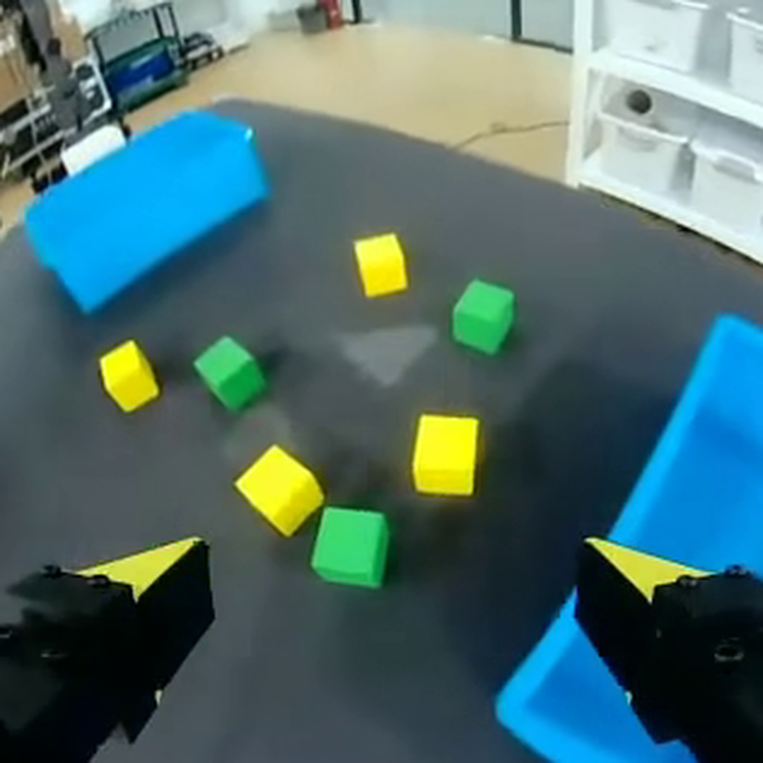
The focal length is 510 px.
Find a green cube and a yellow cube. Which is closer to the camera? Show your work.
Green cube: pixel (351, 544), depth ≈ 22.5 cm
Yellow cube: pixel (278, 488), depth ≈ 24.8 cm
Compare the depths: 22.5 < 24.8
Closer to the camera: green cube
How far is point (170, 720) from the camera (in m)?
0.195
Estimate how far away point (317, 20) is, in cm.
353.2
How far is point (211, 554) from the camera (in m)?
0.257
